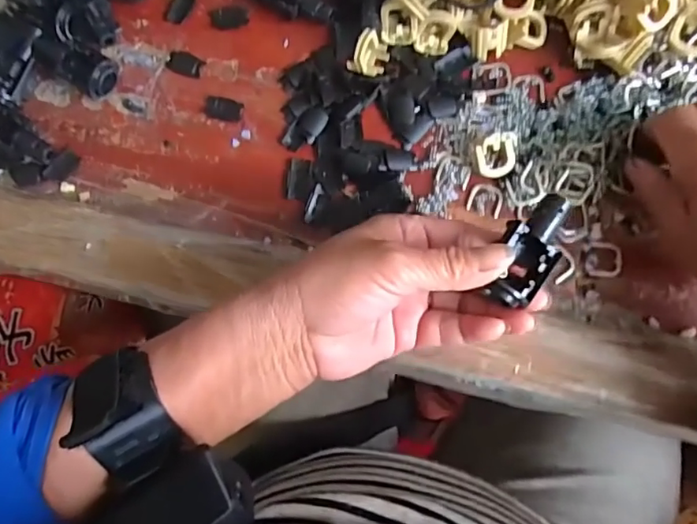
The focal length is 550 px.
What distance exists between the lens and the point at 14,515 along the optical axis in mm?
209

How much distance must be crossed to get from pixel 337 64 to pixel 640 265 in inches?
8.16

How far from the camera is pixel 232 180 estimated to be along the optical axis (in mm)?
330

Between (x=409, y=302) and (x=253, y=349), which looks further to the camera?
(x=409, y=302)

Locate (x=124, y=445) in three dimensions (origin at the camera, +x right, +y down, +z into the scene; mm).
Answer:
(-93, 76, 224)

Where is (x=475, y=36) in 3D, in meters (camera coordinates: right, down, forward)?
(0.073, -0.131, 0.321)

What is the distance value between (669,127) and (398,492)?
23.4cm

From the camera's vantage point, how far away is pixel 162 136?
33.1cm

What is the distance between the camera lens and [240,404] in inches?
9.46

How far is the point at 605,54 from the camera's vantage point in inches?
12.51

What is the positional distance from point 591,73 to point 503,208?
0.10 m

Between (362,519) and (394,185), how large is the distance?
181 mm

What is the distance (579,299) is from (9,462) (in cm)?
29.0

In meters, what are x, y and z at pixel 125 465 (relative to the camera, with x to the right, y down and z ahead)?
(-0.092, 0.084, 0.223)

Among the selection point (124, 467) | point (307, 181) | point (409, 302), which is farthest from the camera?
point (307, 181)

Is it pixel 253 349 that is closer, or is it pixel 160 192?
pixel 253 349

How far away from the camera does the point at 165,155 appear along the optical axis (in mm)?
331

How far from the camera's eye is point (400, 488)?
0.32 m

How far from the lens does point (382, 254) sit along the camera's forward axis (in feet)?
0.76

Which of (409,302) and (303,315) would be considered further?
(409,302)

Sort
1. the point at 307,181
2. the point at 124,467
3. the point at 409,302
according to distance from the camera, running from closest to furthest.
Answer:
the point at 124,467
the point at 409,302
the point at 307,181

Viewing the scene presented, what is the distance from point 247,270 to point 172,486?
0.12 m

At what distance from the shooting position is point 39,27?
0.32 m
